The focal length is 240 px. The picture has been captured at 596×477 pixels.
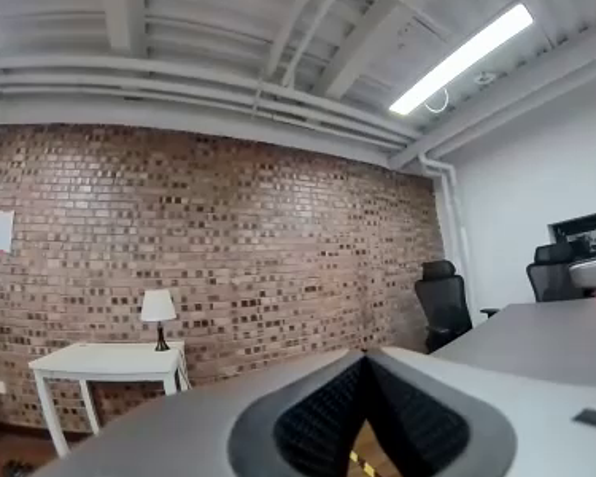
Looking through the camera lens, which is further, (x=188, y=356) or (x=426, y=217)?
(x=426, y=217)

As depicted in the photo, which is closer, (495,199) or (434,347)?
(434,347)

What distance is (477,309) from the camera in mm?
2194

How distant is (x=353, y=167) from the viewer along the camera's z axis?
235.8 cm

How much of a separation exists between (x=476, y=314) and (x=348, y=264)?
5.462ft

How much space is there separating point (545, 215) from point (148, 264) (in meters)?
3.390

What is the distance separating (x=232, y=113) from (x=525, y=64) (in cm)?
273.1

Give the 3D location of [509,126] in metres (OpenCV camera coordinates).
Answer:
(2.186, -1.221, 1.768)

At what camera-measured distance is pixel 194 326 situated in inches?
64.22

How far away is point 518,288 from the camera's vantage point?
177.2cm

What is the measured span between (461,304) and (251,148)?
224.3 centimetres

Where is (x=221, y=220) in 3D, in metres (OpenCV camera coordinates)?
(-0.579, -0.136, 1.826)

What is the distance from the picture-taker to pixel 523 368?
50.2cm

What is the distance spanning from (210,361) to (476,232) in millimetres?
2862

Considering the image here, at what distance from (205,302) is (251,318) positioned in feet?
1.152

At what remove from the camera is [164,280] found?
5.303ft

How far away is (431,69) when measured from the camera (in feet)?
3.775

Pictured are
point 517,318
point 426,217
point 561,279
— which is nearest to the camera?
point 517,318

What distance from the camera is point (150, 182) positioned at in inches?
66.11

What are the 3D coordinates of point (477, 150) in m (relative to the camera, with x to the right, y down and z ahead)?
(2.022, -1.036, 2.154)

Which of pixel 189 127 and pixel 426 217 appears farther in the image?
pixel 426 217

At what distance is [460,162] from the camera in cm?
238.9

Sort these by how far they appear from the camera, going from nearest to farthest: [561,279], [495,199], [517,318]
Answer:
1. [517,318]
2. [561,279]
3. [495,199]
